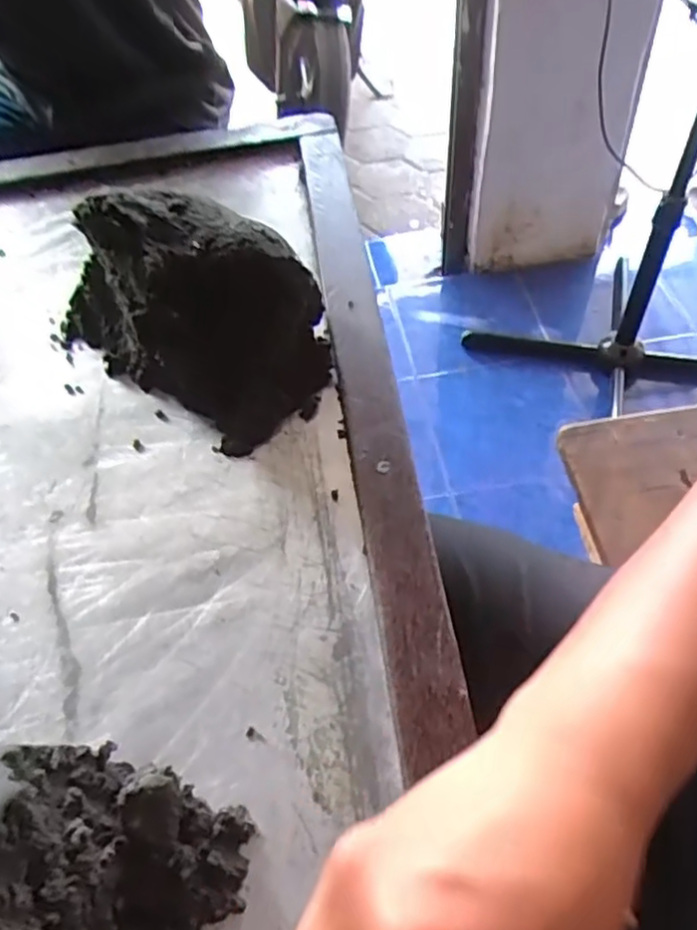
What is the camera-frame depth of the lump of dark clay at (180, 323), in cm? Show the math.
Opposite edges: (64, 340), (325, 340)
Physical size across the line of sight ≈ 16.6 cm
Size in the image = 325 − 64 = 261 px
Focal length ≈ 690 px
Depth = focal length × physical size / size in the image = 690 × 16.6 / 261 = 43.9 cm
